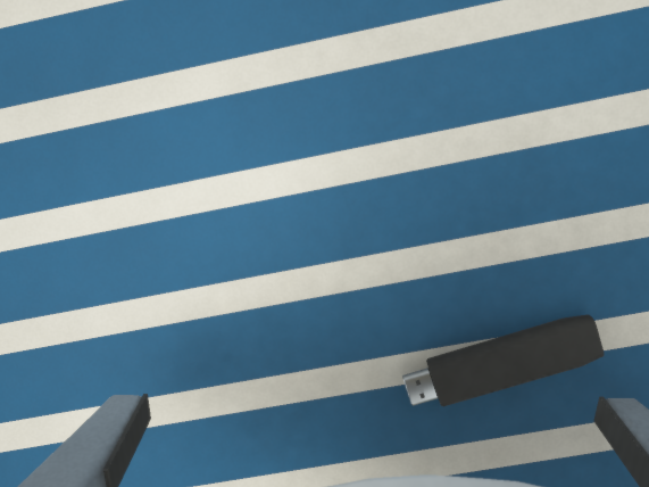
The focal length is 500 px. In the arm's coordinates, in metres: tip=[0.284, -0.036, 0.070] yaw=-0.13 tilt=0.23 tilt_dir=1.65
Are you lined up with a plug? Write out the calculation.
Plug: pixel (506, 361)
Spot straight below the gripper: (369, 364)
Gap right in the image ≈ 0.033 m
Gap up in the image ≈ 0.003 m
Image right, in the arm's axes = (cos(yaw), sin(yaw)) = (cos(-0.13), sin(-0.13)) = (0.992, -0.130)
Image up, in the arm's axes = (-sin(yaw), cos(yaw)) = (0.130, 0.992)
Move = gap right × image right + gap up × image up = 0.033 × (0.992, -0.130) + 0.003 × (0.130, 0.992) = (0.033, -0.001) m
Target = tip + move = (0.284, -0.036) + (0.033, -0.001) = (0.317, -0.037) m
Distance to move = √(0.033² + (-0.001)²) = 0.033 m
Lined up (within 0.02 m)? 0.033 ≥ 0.02, so no
